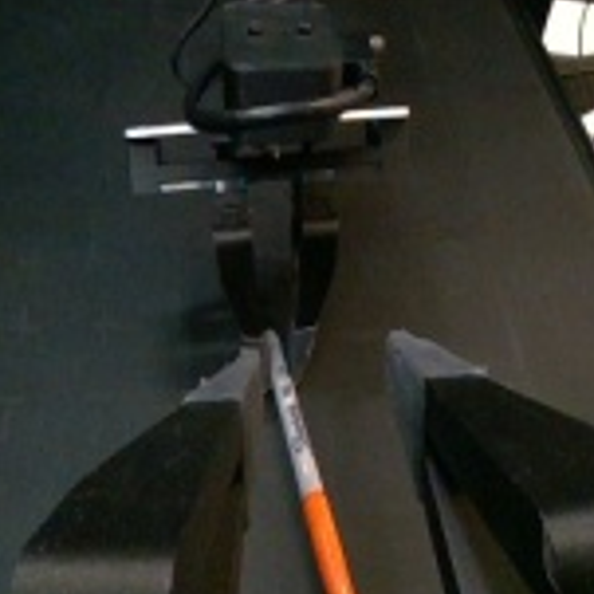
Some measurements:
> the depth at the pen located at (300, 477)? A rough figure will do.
Approx. 34 centimeters.
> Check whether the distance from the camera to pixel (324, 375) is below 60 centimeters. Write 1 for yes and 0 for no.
1
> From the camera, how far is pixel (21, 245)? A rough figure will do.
Approx. 42 centimeters.
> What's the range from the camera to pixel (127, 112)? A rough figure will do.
Approx. 50 centimeters.
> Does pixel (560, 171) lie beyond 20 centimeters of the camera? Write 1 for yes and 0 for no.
1
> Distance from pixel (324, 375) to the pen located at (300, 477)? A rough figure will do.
Approx. 6 centimeters.
